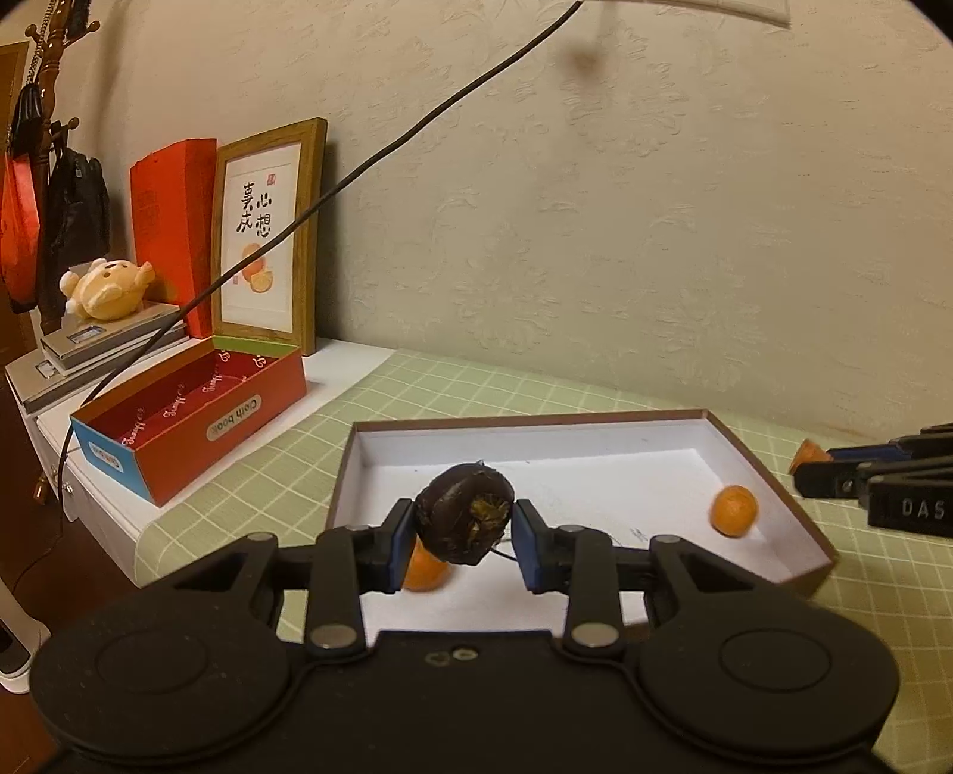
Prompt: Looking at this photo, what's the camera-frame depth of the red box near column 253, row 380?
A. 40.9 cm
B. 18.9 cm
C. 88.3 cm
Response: A

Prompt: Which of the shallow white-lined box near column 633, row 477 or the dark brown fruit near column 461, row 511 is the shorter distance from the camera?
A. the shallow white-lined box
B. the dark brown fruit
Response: B

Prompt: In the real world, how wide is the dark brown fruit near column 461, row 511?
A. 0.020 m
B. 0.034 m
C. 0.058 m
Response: B

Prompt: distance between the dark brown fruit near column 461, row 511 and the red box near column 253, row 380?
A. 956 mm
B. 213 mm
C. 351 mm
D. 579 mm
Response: C

